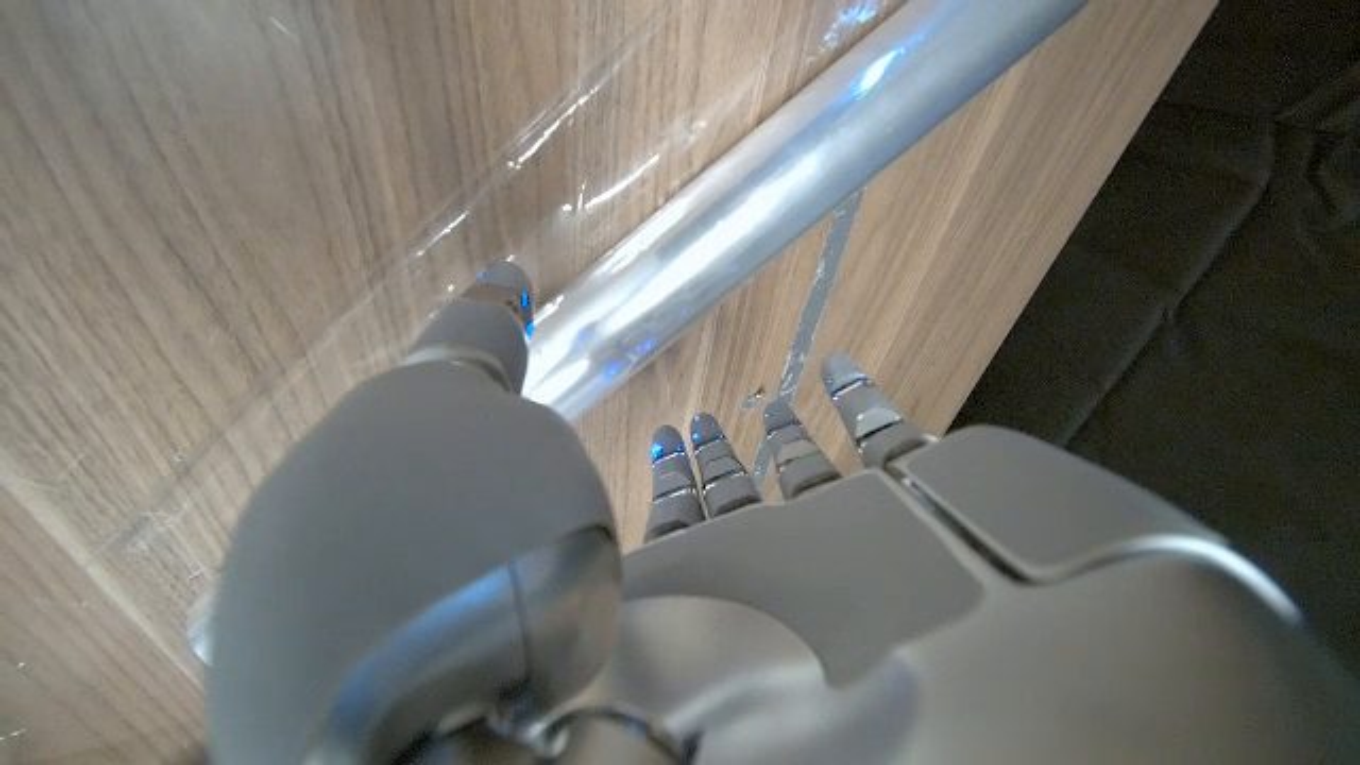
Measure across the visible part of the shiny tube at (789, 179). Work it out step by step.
True size ≈ 4.3 cm
Endpoints: (751, 132), (819, 216)
Apparent size = √((819 − 751)² + (216 − 132)²) = 108 px
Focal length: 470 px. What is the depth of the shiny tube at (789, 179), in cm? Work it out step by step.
Distance = focal length × true size ÷ apparent size = 470 × 4.3 ÷ 108 = 18.7 cm
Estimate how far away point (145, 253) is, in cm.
14.8
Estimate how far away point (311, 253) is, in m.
0.167
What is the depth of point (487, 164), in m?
0.175
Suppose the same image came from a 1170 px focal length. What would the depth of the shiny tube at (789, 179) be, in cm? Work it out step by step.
Distance = focal length × true size ÷ apparent size = 1170 × 4.3 ÷ 108 = 46.6 cm
